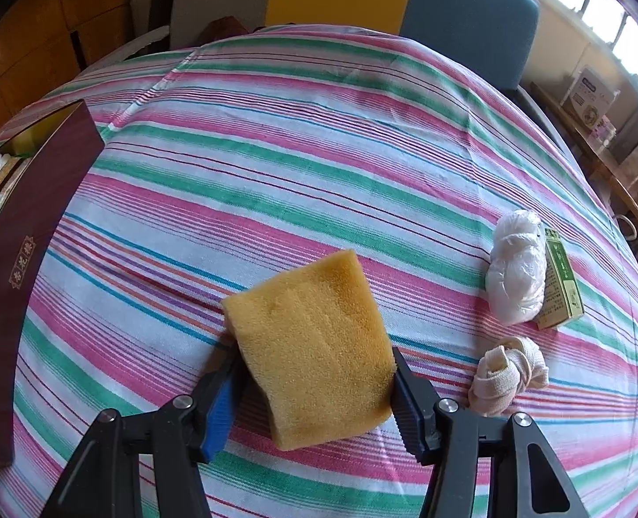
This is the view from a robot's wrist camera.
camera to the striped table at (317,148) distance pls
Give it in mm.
about 188 mm
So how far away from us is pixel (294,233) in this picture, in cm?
about 15.0 cm
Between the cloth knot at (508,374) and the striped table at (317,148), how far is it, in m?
about 0.187 m
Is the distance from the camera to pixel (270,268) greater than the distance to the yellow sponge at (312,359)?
yes
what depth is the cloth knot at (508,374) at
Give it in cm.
about 9.8 cm
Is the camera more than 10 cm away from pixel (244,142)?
yes
